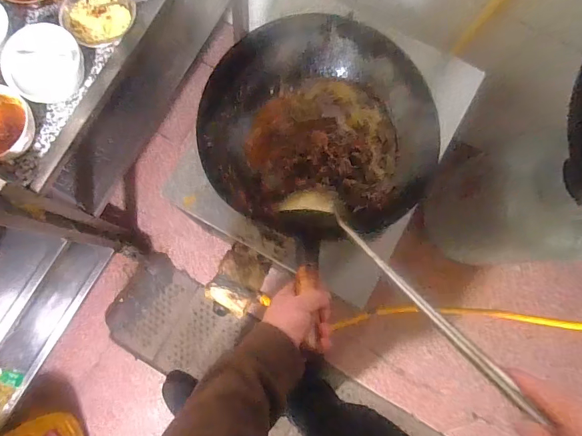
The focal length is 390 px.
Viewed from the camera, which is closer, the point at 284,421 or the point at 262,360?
the point at 262,360

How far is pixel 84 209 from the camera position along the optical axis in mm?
978

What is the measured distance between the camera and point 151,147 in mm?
1313

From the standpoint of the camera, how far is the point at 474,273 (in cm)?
136.3

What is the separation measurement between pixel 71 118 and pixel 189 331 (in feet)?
2.72

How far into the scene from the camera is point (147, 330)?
1.28 metres

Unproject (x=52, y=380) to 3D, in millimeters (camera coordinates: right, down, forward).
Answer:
(-812, 552, 1234)

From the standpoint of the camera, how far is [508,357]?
54.34 inches

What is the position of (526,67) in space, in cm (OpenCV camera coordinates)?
(50.6, -33.1, 91.8)

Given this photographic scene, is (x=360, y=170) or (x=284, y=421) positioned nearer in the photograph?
(x=360, y=170)

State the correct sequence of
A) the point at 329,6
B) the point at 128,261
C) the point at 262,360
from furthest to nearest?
1. the point at 128,261
2. the point at 329,6
3. the point at 262,360

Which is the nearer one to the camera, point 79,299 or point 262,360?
point 262,360

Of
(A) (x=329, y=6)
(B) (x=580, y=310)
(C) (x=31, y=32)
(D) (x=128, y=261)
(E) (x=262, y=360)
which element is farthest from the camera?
(B) (x=580, y=310)

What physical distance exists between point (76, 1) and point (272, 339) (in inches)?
30.04

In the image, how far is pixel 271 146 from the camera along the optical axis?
2.332 feet

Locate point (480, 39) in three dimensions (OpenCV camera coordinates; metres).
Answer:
(0.443, -0.428, 0.989)

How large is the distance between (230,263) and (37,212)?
0.54 metres

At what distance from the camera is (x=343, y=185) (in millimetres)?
678

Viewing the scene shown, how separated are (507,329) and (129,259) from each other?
4.227 feet

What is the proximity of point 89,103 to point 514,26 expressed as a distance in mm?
926

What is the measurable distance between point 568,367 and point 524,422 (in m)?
1.17

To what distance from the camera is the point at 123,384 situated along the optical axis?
1.24m

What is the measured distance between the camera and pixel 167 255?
1319 millimetres
